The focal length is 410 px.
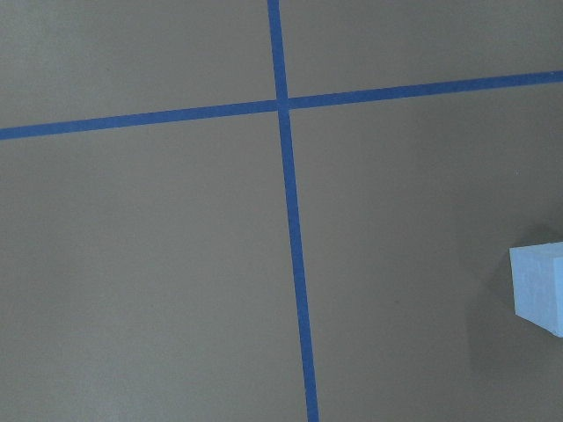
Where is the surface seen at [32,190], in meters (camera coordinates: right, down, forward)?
(-0.226, -0.020, 0.371)

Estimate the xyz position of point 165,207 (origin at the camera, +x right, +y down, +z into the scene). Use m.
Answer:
(-0.104, -0.004, 0.368)

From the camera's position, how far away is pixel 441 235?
362 mm

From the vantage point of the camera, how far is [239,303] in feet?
1.21

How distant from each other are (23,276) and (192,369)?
177 millimetres

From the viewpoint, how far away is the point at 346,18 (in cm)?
35.8

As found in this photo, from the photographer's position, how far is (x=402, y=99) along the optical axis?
1.180 ft

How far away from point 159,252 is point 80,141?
12.3 cm

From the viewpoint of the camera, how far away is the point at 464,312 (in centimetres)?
36.4

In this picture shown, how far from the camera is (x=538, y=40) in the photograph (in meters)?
0.35

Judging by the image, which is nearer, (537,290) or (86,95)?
(537,290)

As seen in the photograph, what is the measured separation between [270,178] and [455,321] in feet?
0.68

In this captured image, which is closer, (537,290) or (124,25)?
(537,290)

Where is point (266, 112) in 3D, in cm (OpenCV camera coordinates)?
(-1.3, -9.0, 36.3)

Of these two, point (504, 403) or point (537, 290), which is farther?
point (504, 403)

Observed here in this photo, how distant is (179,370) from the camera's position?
372 mm

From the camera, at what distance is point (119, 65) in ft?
1.20

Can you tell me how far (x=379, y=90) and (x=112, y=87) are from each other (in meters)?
0.24

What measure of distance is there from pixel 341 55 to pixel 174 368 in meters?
0.32

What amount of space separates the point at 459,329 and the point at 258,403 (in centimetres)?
19.3

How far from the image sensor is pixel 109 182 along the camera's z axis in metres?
0.37
